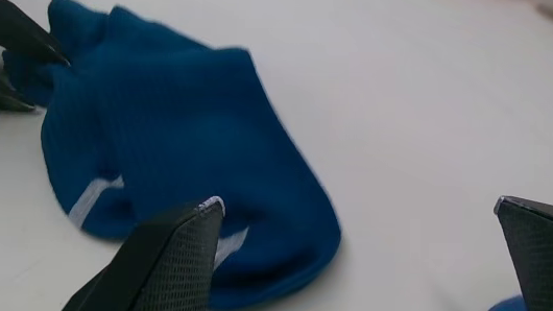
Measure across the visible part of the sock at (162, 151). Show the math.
Actual size ≈ 10.2 cm
Edges: (61, 207), (265, 95)
Size in the image = √((265 - 61)² + (207 - 95)²) = 233 px
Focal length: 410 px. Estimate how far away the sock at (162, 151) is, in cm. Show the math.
Depth = focal length × actual size / size in the image = 410 × 10.2 / 233 = 17.9 cm
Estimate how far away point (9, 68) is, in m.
0.221
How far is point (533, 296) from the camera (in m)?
0.086
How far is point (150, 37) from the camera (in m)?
0.224
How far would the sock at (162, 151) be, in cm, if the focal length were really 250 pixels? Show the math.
Depth = focal length × actual size / size in the image = 250 × 10.2 / 233 = 10.9 cm
